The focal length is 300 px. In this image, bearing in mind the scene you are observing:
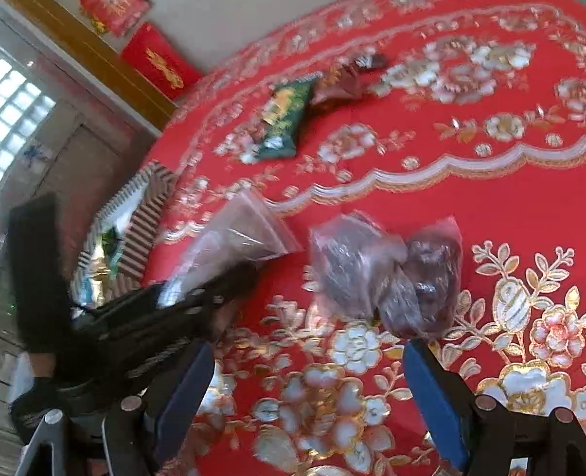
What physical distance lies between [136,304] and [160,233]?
0.574 feet

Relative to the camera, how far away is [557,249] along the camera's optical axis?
10.4cm

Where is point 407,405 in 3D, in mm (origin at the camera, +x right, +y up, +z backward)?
(52, -76, -114)

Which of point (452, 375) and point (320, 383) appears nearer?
point (452, 375)

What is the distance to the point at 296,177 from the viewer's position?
0.242 meters

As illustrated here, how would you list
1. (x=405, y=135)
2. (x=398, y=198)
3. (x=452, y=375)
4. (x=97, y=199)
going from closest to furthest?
(x=452, y=375) → (x=398, y=198) → (x=405, y=135) → (x=97, y=199)

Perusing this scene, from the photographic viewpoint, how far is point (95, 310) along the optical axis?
0.183 meters

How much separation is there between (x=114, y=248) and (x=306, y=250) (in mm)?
362

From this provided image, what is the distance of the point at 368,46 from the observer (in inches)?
11.94

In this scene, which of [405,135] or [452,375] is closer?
[452,375]

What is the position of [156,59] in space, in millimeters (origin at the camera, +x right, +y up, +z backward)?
(-399, 523, -692)

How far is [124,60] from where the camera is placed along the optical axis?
2.269 feet

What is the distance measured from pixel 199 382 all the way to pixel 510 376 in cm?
12.6

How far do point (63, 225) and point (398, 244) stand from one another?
78.0cm

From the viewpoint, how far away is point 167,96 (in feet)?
2.692

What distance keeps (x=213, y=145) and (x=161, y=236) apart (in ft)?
0.459

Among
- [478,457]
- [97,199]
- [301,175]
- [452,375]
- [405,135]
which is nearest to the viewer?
[478,457]

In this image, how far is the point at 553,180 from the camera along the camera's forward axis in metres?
0.118

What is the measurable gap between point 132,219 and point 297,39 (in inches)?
16.22

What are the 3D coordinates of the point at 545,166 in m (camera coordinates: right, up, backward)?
(0.145, 0.045, -0.124)

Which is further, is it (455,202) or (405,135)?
(405,135)

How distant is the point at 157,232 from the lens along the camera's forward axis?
0.351m

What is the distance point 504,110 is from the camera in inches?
6.17
